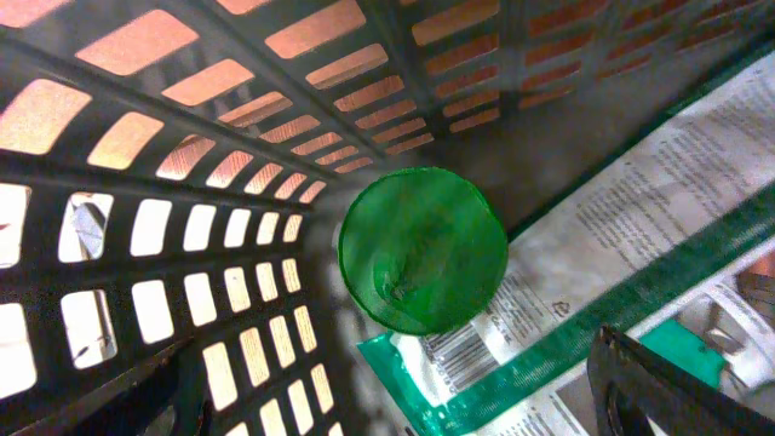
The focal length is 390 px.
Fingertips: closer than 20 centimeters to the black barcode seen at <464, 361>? Yes
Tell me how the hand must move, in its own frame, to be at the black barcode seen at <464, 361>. 4.1 centimeters right, 8.9 centimeters down and 8.5 centimeters forward
